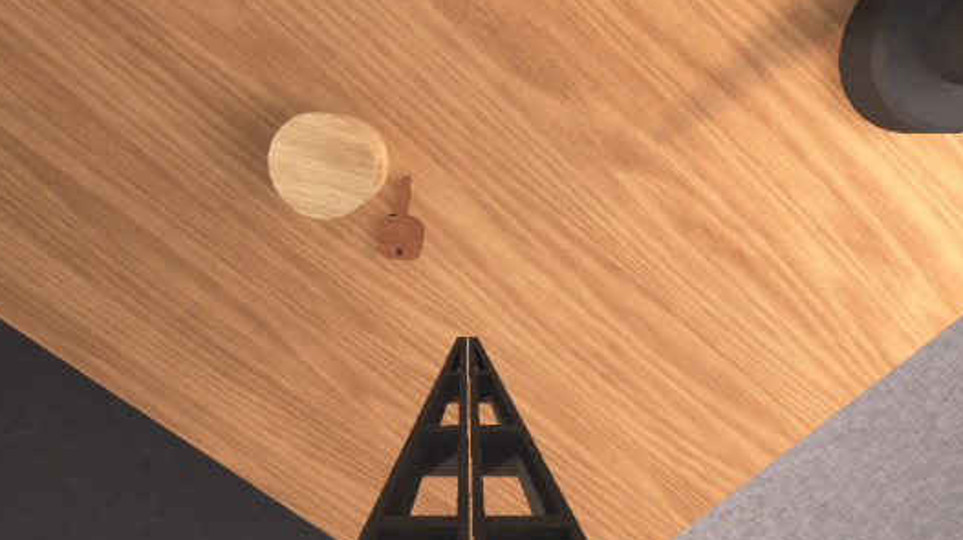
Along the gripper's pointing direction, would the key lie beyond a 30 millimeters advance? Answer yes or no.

yes

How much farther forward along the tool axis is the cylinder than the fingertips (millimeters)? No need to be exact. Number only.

37

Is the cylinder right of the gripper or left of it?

left

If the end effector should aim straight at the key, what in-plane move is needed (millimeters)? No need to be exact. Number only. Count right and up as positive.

(-37, 33)

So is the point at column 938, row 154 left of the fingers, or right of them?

right

